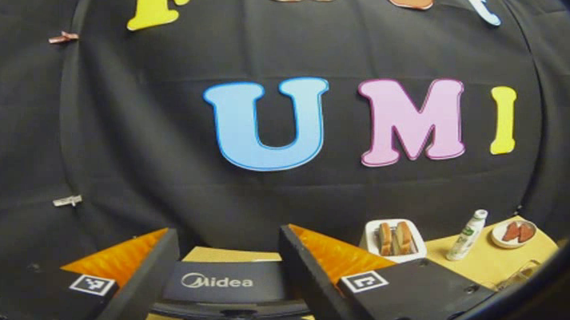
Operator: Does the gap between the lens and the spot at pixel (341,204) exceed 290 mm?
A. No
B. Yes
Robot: B
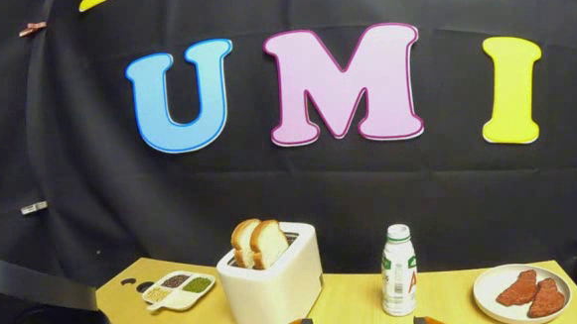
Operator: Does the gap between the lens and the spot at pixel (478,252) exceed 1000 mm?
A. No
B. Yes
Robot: A
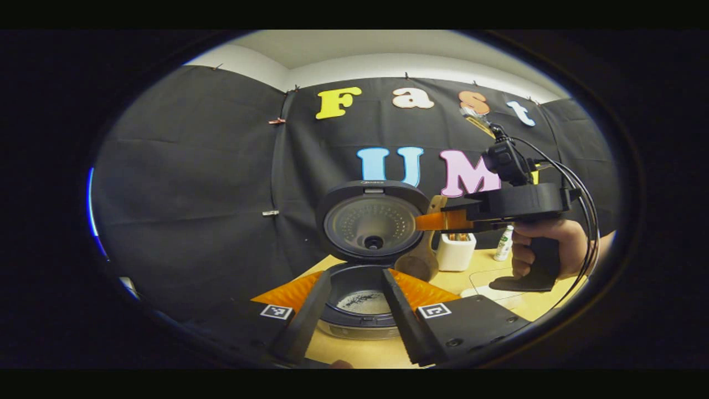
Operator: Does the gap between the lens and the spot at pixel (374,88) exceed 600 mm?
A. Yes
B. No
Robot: A
